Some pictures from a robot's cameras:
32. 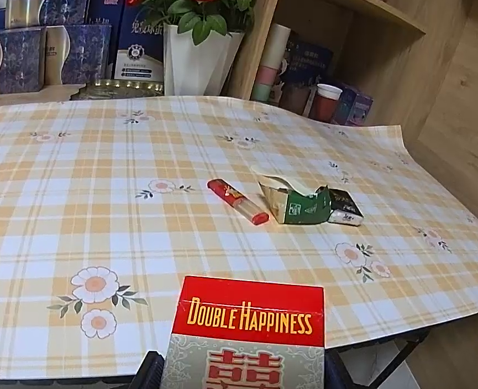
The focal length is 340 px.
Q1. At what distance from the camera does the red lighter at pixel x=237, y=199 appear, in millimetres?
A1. That's 386 mm.

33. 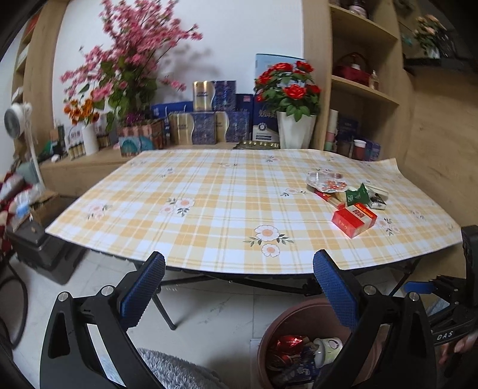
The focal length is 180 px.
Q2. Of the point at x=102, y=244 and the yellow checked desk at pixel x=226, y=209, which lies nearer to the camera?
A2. I'd say the point at x=102, y=244.

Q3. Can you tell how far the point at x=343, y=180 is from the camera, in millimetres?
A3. Looks like 435 mm.

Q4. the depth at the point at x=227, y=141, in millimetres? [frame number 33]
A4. Roughly 934 mm from the viewpoint.

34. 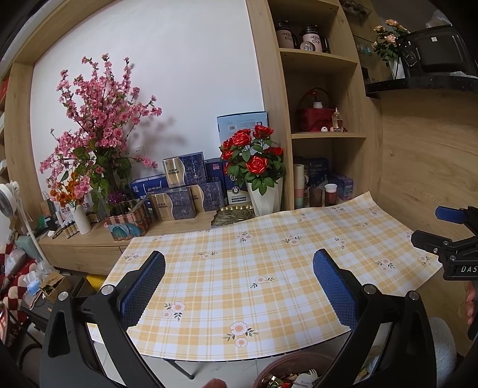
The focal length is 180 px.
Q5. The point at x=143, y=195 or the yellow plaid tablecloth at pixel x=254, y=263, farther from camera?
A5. The farther one is the point at x=143, y=195.

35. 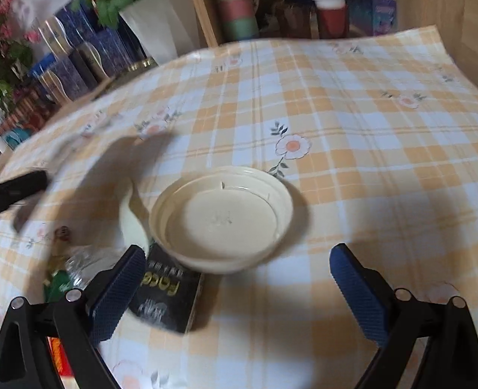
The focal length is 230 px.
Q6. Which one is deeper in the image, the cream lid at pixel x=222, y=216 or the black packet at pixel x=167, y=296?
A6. I think the cream lid.

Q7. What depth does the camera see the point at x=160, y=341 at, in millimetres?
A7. About 126 mm from the camera.

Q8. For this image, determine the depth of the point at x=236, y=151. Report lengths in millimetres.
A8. The point at x=236, y=151 sits about 211 mm away.

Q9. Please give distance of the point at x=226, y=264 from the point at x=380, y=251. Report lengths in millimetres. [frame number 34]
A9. About 530 mm, straight-line.

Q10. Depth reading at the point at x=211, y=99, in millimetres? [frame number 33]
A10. It's roughly 807 mm from the lens.

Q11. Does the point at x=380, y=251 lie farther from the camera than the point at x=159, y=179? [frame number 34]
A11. no

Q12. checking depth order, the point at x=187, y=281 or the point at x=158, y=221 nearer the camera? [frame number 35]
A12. The point at x=187, y=281 is in front.

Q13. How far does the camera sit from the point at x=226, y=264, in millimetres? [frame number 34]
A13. 560 mm, roughly.

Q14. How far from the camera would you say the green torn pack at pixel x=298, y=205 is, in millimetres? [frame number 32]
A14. The green torn pack at pixel x=298, y=205 sits about 368 mm away.

